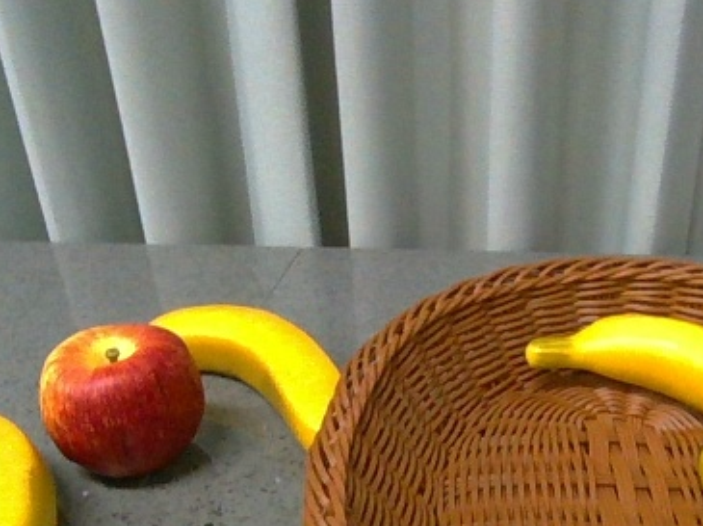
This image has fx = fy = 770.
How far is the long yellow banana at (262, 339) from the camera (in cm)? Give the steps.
True span ≈ 4.2 cm
Edges: (235, 377), (280, 316)
Span in pixels = √((280 − 235)² + (377 − 316)²) = 76 px
Distance = focal length × true span / span in pixels = 770 × 4.2 / 76 = 42.6 cm
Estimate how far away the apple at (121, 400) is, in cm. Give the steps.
True span ≈ 7.1 cm
Edges: (121, 324), (121, 476)
Span in pixels = 476 − 324 = 152 px
Distance = focal length × true span / span in pixels = 770 × 7.1 / 152 = 36.0 cm
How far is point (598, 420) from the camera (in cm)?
38.4
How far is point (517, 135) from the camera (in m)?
0.596
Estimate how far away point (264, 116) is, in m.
0.597
